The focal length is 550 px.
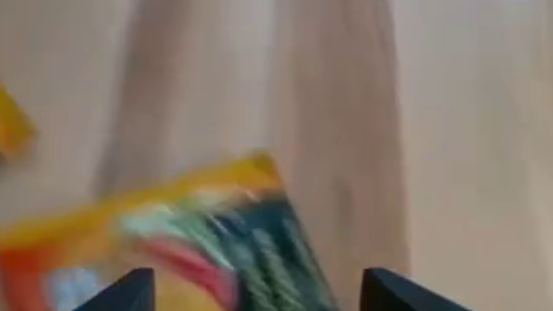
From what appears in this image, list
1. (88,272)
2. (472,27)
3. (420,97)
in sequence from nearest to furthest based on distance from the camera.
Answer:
(88,272) → (420,97) → (472,27)

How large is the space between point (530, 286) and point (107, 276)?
0.404 ft

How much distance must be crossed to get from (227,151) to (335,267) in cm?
4.6

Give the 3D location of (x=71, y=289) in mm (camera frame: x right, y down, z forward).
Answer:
(-51, 33, 131)

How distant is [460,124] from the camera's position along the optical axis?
0.195m

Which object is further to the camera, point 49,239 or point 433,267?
point 433,267

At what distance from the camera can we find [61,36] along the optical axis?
16.8cm

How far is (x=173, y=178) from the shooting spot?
155mm

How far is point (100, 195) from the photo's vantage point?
146 millimetres

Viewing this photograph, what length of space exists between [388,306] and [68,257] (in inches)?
3.23

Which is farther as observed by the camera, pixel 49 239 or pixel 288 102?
pixel 288 102

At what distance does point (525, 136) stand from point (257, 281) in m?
0.113

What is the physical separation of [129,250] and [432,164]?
10.0cm

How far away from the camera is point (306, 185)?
16.6cm

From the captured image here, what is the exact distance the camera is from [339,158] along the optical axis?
0.175 meters

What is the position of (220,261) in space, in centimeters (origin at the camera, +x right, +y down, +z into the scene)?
(-1.5, 2.8, 14.5)

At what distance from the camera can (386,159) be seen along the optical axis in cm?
17.9

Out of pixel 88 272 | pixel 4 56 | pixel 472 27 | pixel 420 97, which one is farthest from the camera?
pixel 472 27

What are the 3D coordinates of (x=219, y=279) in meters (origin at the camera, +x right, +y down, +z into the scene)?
(-0.015, 0.033, 0.143)

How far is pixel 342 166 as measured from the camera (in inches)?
6.82

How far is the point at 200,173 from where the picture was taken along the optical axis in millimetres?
158

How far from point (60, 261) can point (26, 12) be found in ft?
0.276

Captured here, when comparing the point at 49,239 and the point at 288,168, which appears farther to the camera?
the point at 288,168
